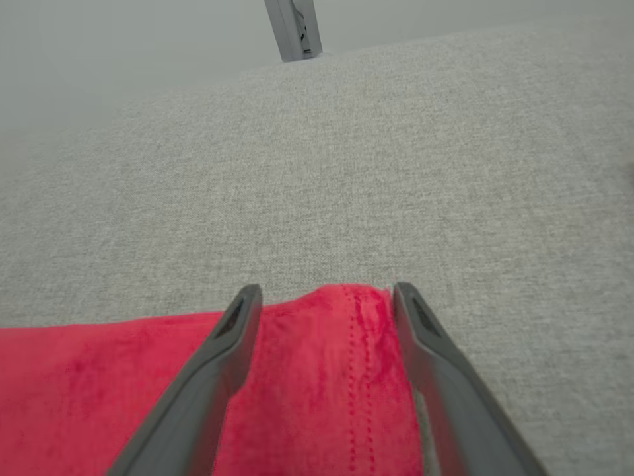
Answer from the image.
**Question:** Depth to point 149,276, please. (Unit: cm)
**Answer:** 13.2 cm

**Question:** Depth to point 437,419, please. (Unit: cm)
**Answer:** 6.9 cm

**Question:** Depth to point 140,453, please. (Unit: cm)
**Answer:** 5.4 cm

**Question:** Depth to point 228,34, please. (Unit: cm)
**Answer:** 46.1 cm

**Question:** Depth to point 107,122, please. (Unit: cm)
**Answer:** 23.8 cm

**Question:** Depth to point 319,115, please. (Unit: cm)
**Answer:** 18.0 cm

